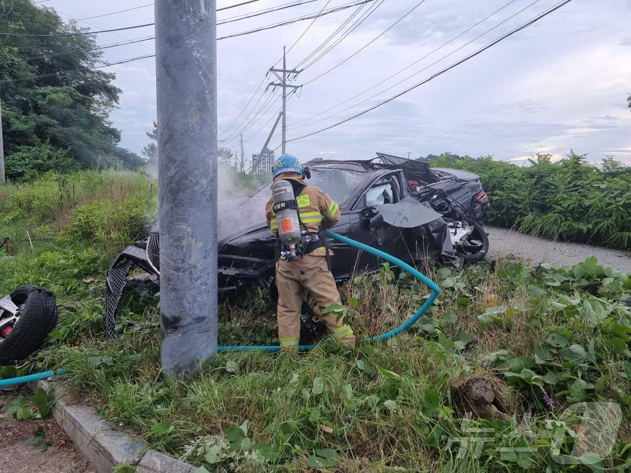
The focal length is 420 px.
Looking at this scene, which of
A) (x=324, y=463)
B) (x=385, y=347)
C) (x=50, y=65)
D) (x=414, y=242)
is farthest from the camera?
(x=50, y=65)

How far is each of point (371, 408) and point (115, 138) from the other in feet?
99.2

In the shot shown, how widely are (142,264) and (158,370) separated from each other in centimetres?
128

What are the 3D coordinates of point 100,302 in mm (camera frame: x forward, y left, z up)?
(4262, 2198, -671)

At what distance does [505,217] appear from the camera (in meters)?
11.4

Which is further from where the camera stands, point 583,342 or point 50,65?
point 50,65

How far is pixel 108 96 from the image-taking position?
1101 inches

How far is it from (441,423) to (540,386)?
790mm

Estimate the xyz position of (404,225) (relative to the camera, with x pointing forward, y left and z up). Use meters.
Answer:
(4.56, -0.97, 0.12)

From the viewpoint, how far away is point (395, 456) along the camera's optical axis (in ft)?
7.11

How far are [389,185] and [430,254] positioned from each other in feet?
3.33

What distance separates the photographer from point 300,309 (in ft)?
11.9

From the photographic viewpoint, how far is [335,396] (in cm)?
256

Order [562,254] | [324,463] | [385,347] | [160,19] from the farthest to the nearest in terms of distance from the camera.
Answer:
[562,254] → [385,347] → [160,19] → [324,463]

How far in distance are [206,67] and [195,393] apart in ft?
6.91

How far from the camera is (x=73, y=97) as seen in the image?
968 inches

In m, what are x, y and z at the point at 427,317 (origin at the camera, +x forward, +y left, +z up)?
(3.78, -1.02, -0.73)

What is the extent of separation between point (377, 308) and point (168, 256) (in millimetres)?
1923

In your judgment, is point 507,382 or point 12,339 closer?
point 507,382

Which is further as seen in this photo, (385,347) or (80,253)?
(80,253)

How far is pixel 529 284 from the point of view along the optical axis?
13.7 ft

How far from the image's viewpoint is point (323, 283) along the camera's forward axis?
345 centimetres

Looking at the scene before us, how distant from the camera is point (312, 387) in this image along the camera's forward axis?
2717 mm
